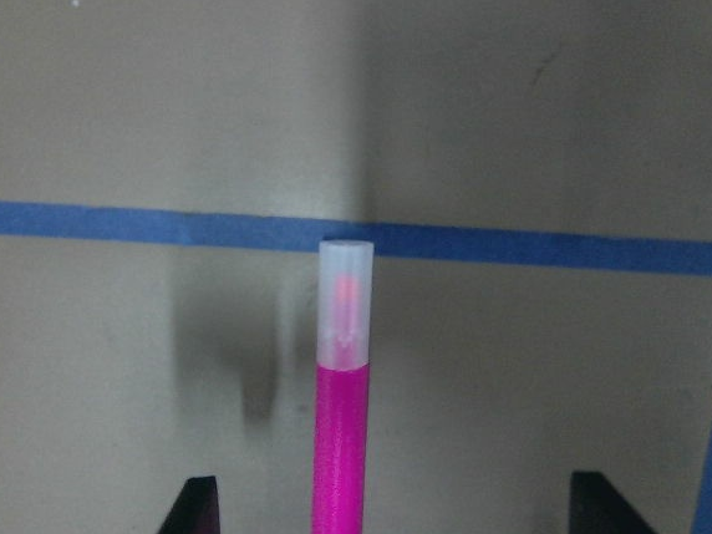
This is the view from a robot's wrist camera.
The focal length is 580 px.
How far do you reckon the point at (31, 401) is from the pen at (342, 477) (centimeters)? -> Around 10.6 cm.
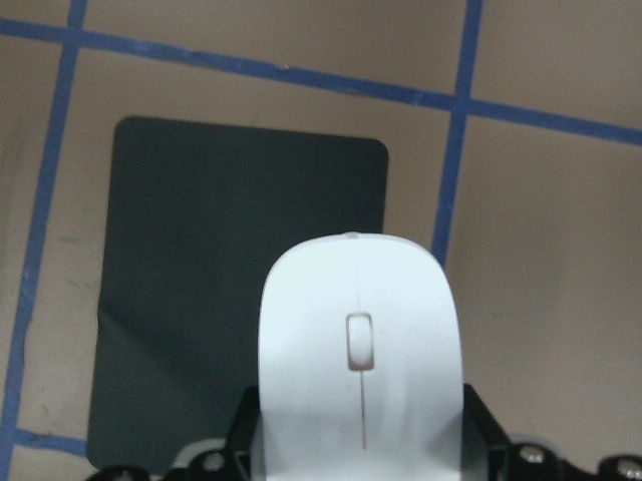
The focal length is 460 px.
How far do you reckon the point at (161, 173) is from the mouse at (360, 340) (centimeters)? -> Around 18.6 cm.
